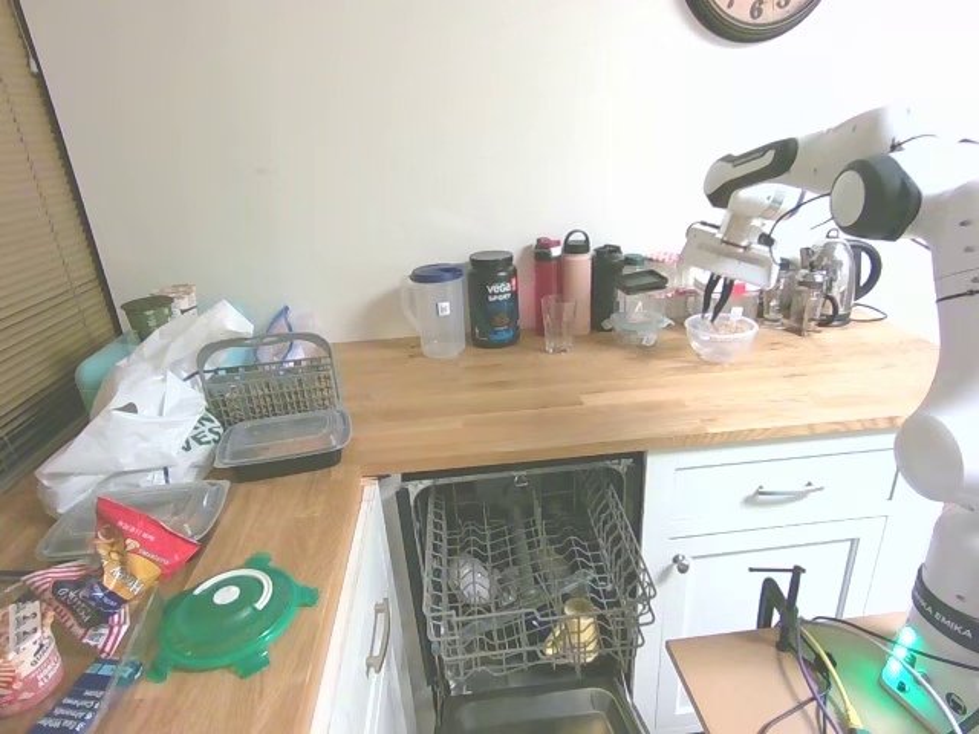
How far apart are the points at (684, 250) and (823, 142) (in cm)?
41.4
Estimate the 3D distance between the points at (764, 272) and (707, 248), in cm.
12.4
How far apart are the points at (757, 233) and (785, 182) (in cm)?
24.2
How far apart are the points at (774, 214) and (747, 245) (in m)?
0.117
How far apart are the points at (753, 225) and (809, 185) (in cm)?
26.7
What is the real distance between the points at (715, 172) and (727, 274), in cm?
23.5
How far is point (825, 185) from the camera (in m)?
0.913
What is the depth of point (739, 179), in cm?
104.2
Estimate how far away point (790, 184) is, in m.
0.964
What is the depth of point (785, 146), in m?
0.944
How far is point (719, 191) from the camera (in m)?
1.098
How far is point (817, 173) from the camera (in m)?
0.909
